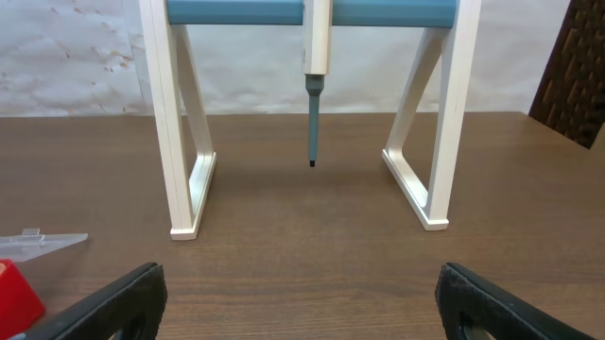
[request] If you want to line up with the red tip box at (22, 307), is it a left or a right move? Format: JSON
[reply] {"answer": "left"}
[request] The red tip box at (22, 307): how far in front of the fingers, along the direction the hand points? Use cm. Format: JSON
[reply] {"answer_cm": 8.3}
